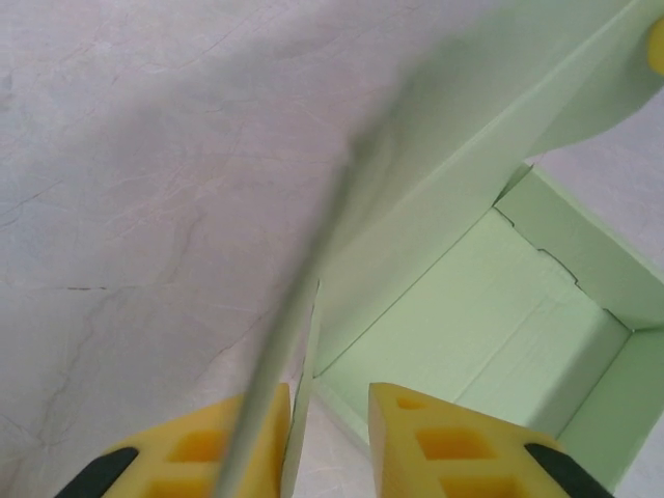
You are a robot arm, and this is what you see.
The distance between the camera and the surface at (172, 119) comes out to 23.5 centimetres.
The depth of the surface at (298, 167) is 23.2 centimetres.
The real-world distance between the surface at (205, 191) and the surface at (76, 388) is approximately 11.2 centimetres.
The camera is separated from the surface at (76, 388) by 18.1 centimetres.
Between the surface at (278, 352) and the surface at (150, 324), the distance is 6.2 centimetres.
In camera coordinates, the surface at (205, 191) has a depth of 22.1 centimetres.
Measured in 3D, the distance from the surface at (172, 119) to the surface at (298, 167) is 7.8 centimetres.
